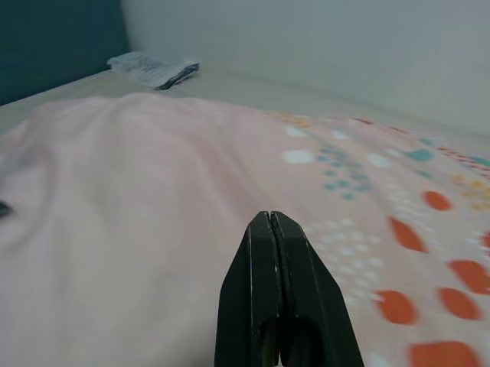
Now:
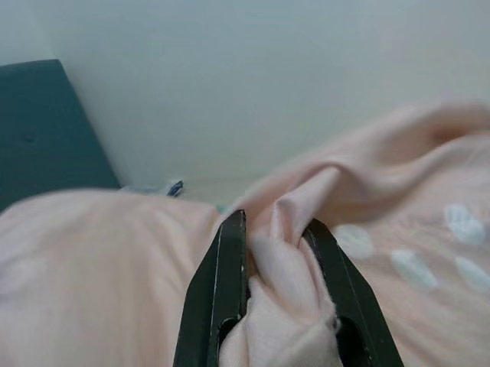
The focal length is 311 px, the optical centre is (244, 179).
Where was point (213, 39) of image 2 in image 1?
out of view
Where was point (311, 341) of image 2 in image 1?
out of view
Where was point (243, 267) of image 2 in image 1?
on the gripper
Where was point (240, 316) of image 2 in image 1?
on the gripper
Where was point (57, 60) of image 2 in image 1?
out of view
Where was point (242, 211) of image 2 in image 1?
on the gripper
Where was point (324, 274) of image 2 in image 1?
on the gripper
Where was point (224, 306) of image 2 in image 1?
on the gripper
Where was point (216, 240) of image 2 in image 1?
on the gripper
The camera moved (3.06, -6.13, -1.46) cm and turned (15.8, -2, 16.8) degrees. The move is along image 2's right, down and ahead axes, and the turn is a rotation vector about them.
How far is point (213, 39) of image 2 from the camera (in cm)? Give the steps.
In image 1: out of view, so can't triangulate
Depth by eye ≈ 80.2 cm
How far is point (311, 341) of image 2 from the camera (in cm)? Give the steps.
In image 1: out of view, so can't triangulate
Depth by eye ≈ 6.2 cm
